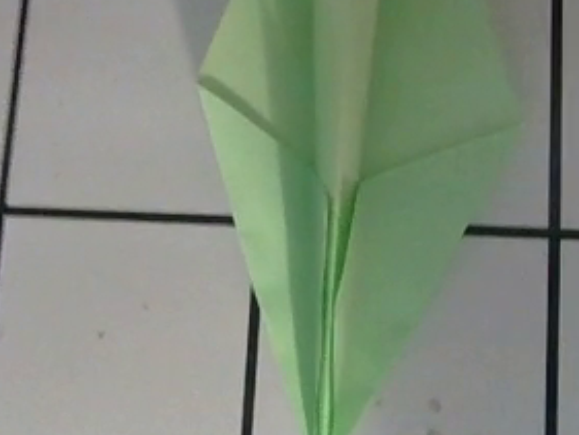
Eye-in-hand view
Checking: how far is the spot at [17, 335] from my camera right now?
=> approx. 29.6cm
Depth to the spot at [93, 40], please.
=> approx. 30.8cm
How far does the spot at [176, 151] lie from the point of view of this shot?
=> approx. 29.6cm
